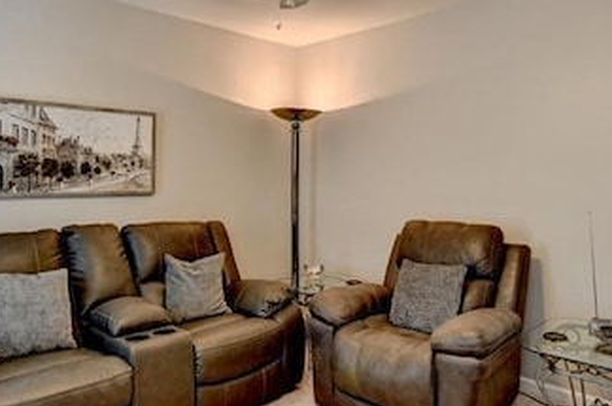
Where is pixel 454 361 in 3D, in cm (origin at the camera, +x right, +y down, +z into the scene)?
(67, 71, 249)

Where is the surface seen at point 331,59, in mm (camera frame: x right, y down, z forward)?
(213, -1194, 4430)

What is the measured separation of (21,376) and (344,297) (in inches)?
64.7

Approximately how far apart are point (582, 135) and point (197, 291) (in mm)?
2416

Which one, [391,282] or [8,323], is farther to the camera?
[391,282]

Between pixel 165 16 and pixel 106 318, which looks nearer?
pixel 106 318

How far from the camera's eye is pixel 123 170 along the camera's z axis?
3.59 m

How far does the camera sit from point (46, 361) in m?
2.51

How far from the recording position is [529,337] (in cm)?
312

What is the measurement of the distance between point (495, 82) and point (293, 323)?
1986 millimetres

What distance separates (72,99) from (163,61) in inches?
28.2

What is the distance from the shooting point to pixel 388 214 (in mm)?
4064

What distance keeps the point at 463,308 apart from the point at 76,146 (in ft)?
8.22

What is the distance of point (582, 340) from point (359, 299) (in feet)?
3.79

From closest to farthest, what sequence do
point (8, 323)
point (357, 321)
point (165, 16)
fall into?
point (8, 323), point (357, 321), point (165, 16)

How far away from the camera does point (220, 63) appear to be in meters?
4.15

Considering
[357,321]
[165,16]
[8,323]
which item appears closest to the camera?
[8,323]

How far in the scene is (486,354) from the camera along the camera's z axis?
2480 mm

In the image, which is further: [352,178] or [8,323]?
[352,178]

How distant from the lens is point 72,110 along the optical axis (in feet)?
10.9

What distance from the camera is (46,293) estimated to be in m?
2.71

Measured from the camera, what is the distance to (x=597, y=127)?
3026 mm

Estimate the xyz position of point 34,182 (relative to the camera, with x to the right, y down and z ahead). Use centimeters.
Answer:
(-160, -13, 322)
